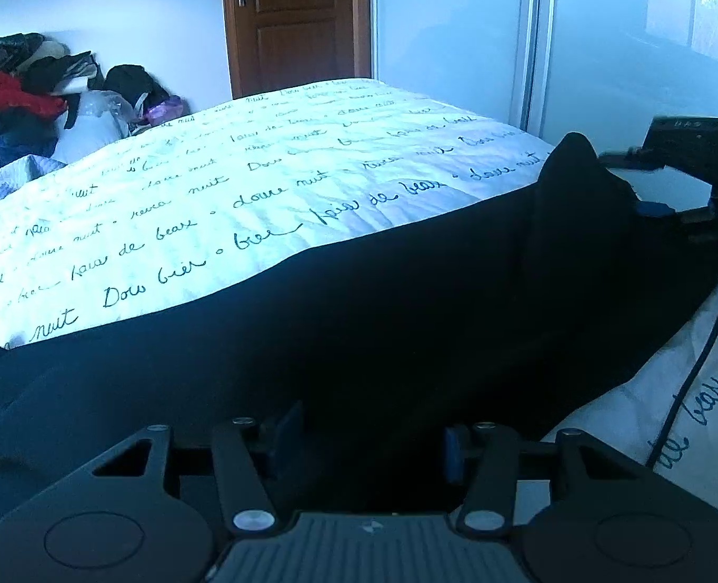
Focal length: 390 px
**Question:** Which one is more distant from the lens: the spot at 300,70 or the spot at 161,439?
**Answer:** The spot at 300,70

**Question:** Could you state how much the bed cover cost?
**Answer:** The price of the bed cover cannot be determined from the photo.

**Question:** The brown door at pixel 296,25 or the bed at pixel 217,199, which one's closer?
**Answer:** The bed

**Question:** Does the spot at 580,491 appear closer to the camera than the spot at 524,23 in this picture?
**Answer:** Yes

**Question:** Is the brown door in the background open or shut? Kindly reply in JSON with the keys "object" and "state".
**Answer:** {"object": "brown door", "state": "shut"}

**Question:** does the camera sit more than 40 inches from the spot at 523,6
**Answer:** No

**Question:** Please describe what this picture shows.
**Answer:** The picture shows a black garment spread across a bed with a white cover bearing cursive writing, with gripper parts at the bottom and right edges and a door and a pile of items in the background.

